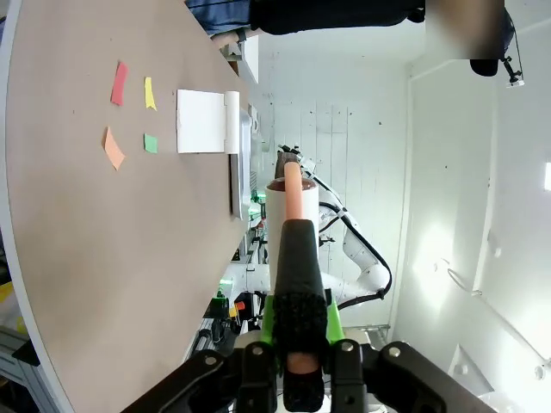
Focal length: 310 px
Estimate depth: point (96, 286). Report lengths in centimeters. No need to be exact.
Roughly 25 centimeters.
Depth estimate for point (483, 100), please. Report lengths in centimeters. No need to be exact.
Roughly 206 centimeters from the viewpoint.
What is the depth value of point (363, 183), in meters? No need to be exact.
About 3.96 meters from the camera.
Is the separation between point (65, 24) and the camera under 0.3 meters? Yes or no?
yes
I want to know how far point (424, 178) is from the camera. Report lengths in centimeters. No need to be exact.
About 337 centimeters from the camera.
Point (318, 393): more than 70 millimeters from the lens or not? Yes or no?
yes
